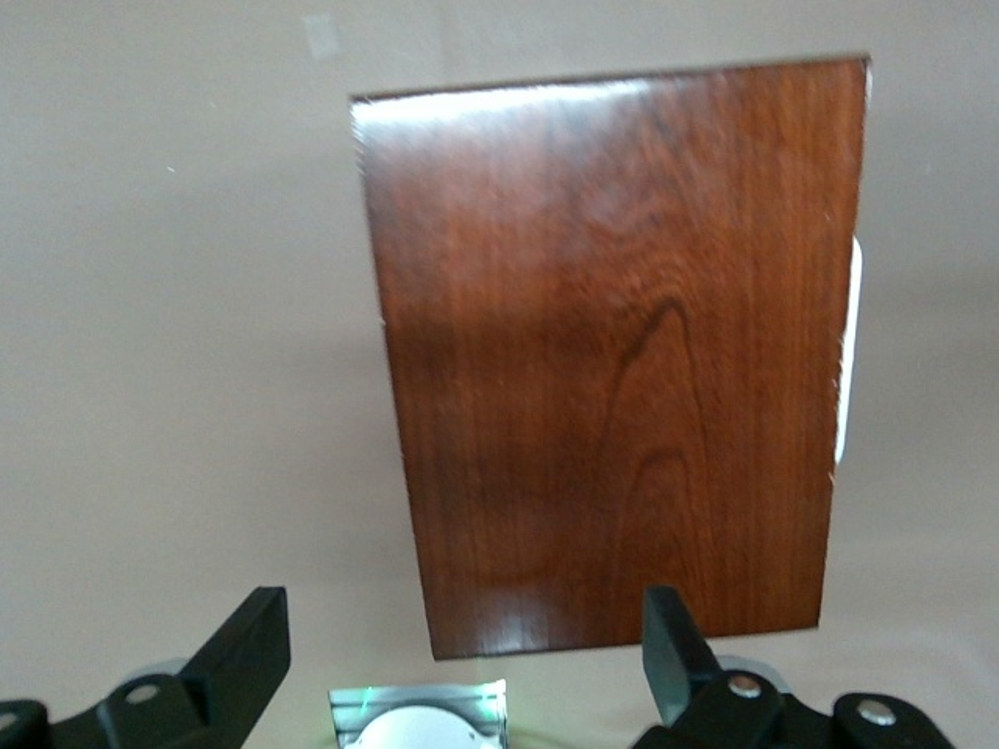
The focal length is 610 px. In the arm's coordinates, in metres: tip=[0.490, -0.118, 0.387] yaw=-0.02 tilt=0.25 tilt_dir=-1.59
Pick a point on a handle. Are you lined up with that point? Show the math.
Handle: at (846, 359)
Spot straight below the gripper: (484, 381)
Gap right in the picture ≈ 0.207 m
Gap up in the picture ≈ 0.007 m
Picture right, in the arm's axes = (cos(yaw), sin(yaw)) = (cos(-0.02), sin(-0.02)) = (1.000, -0.020)
Picture up, in the arm's axes = (-sin(yaw), cos(yaw)) = (0.020, 1.000)
Move = gap right × picture right + gap up × picture up = 0.207 × (1.000, -0.020) + 0.007 × (0.020, 1.000) = (0.207, 0.003) m
New position = tip + move = (0.490, -0.118) + (0.207, 0.003) = (0.697, -0.115) m
Distance to move = √(0.207² + 0.003²) = 0.207 m
Lined up (within 0.02 m)? 0.207 ≥ 0.02, so no
